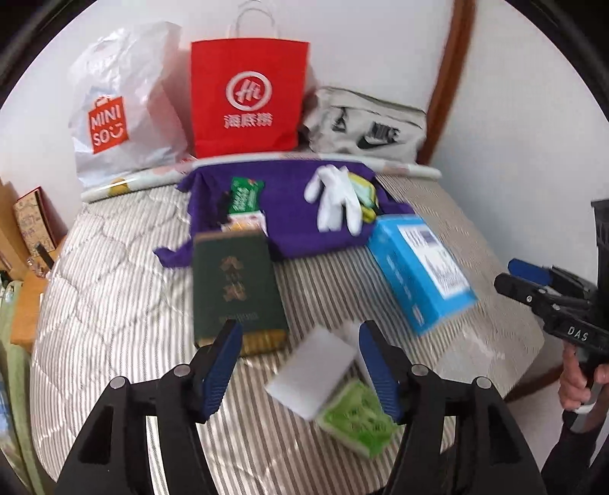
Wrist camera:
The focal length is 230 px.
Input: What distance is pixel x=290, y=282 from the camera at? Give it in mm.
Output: 285
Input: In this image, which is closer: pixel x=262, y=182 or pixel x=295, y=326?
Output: pixel x=295, y=326
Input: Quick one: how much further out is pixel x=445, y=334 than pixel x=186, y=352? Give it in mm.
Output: 54
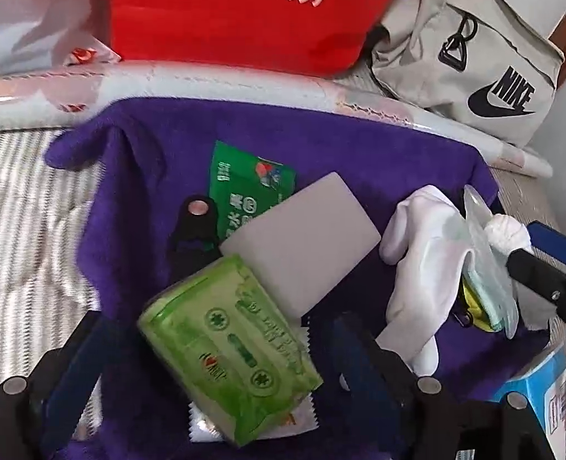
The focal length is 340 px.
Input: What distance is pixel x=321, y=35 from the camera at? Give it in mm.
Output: 260
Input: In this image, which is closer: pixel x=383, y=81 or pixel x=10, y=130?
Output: pixel x=10, y=130
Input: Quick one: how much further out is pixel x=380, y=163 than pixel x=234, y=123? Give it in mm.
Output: 54
